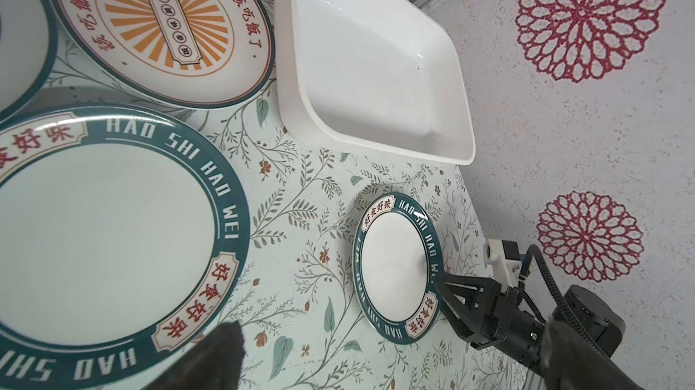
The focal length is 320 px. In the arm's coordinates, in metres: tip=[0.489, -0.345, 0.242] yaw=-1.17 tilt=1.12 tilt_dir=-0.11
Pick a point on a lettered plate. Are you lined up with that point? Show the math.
Lettered plate: pixel (105, 218)
Spot straight below the gripper: (170, 329)
Error right in the picture ~ -0.057 m
Error up in the picture ~ 0.070 m
Picture right, in the arm's axes = (cos(yaw), sin(yaw)) = (cos(-1.17), sin(-1.17)) = (0.390, -0.921)
Picture up, in the arm's axes = (-sin(yaw), cos(yaw)) = (0.921, 0.390)
Move = error right * picture right + error up * picture up = -0.057 * (0.390, -0.921) + 0.070 * (0.921, 0.390) = (0.042, 0.080) m
Target = tip + move = (0.489, -0.345) + (0.042, 0.080) = (0.531, -0.265) m
Distance to move = sqrt(0.042**2 + 0.080**2) = 0.090 m
Lined up (within 0.02 m)? 0.090 >= 0.02, so no
